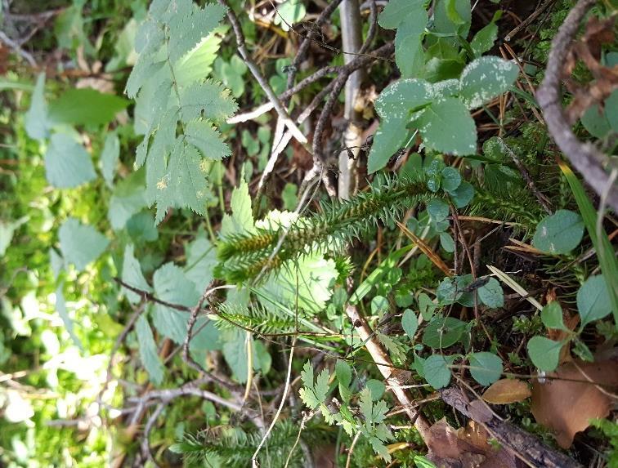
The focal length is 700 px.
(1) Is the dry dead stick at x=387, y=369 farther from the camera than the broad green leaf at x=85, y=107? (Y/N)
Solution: N.
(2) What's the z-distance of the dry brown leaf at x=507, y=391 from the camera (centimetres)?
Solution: 25.8 cm.
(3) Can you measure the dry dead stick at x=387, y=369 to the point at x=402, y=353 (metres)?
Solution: 0.014 m.
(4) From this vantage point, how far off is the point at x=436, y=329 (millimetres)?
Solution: 276 mm.
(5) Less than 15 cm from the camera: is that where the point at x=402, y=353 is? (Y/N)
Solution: N.
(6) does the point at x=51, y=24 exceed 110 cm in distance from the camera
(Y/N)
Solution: N.
